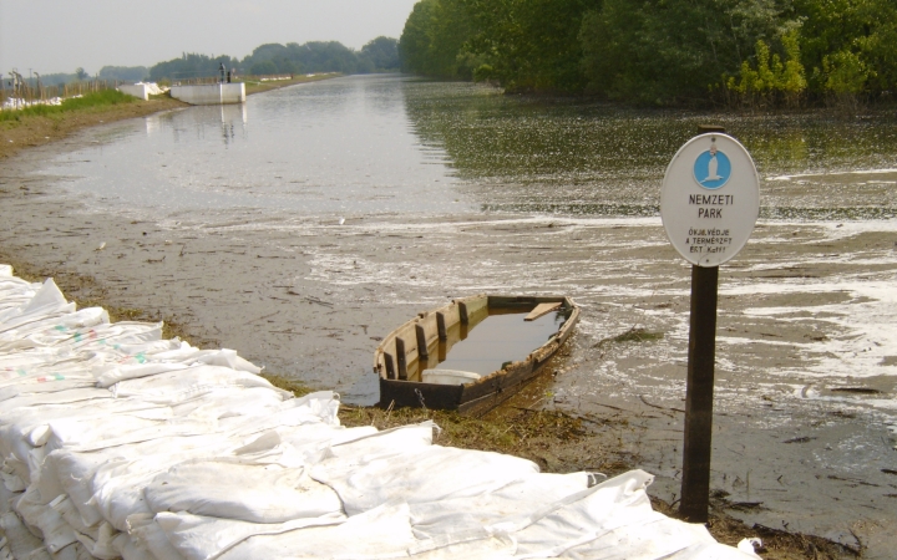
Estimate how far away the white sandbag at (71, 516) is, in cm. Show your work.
Endpoints: (48, 502), (97, 538)
Real span ≈ 27.8 cm
Apparent span = √((97 - 48)² + (538 - 502)²) = 61 px
Focal length ≈ 890 px
Distance = focal length × real span / apparent span = 890 × 27.8 / 61 = 405.6 cm
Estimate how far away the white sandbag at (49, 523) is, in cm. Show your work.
Endpoints: (22, 493), (66, 546)
Real span ≈ 32.5 cm
Apparent span = √((66 - 22)² + (546 - 493)²) = 69 px
Distance = focal length × real span / apparent span = 890 × 32.5 / 69 = 419.2 cm
